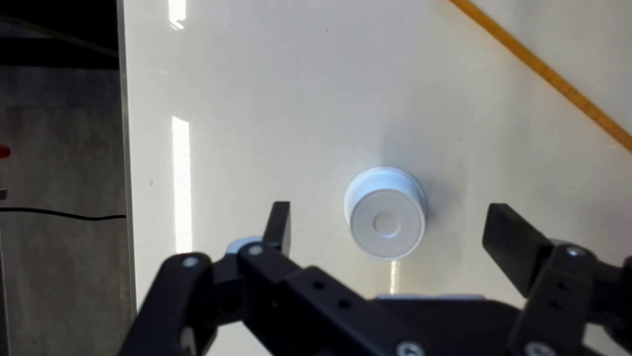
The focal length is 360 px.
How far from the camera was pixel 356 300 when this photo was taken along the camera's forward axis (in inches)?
3.39

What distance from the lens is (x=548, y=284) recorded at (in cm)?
9.2

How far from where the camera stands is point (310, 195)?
23.1cm

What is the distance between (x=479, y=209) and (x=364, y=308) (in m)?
0.162

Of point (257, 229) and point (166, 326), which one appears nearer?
point (166, 326)

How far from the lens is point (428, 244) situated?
0.226 meters

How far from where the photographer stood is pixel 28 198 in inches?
52.24

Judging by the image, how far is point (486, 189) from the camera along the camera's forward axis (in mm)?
217

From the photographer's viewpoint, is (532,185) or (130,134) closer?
(532,185)

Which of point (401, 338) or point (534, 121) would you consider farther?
point (534, 121)

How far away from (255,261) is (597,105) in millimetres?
210

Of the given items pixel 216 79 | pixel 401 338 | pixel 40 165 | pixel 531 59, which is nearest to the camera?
pixel 401 338

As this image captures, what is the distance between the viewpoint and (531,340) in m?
0.071

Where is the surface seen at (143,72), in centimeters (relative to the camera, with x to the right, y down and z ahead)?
(-11.4, -7.0, 23.7)

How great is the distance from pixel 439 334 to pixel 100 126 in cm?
141.1

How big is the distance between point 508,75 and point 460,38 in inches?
1.35

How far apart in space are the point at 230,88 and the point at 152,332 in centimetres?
17.6

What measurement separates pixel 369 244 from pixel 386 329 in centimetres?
11.0

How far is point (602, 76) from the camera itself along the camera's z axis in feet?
0.660

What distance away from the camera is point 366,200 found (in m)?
0.181

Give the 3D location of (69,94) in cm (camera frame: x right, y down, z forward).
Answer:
(-84.8, -29.1, 123.9)

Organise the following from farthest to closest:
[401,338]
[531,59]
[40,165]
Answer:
[40,165] > [531,59] > [401,338]

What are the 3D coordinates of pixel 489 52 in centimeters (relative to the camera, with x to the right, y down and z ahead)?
(9.8, -7.2, 20.7)
